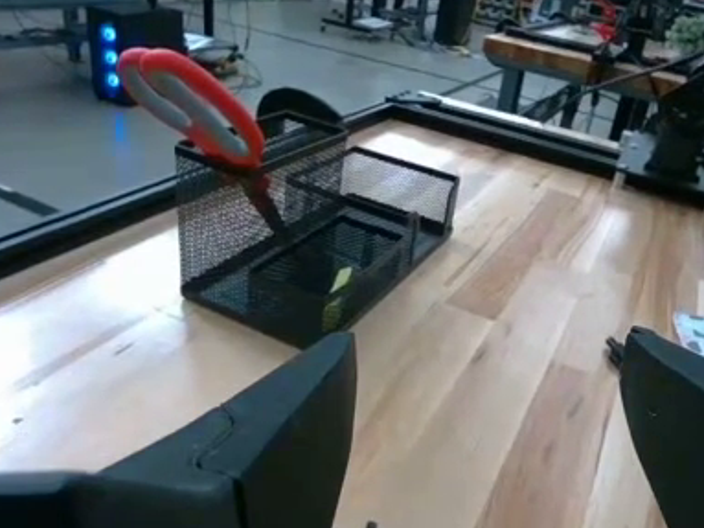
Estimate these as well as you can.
What's the distance to the spot at x=519, y=87 from the camera position? No need to be exact.
1515 mm.
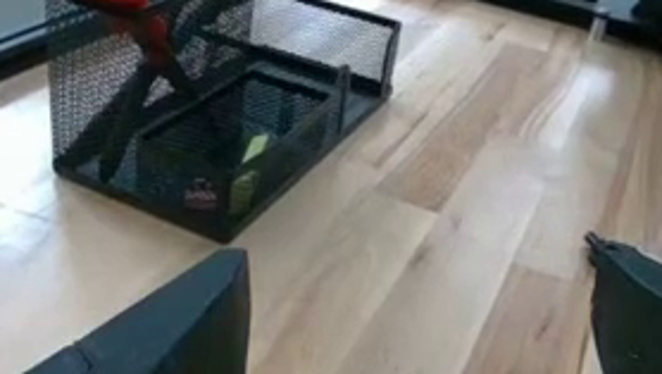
What's the distance to the spot at x=334, y=272 from the camera position? No need to be exact.
335 mm.
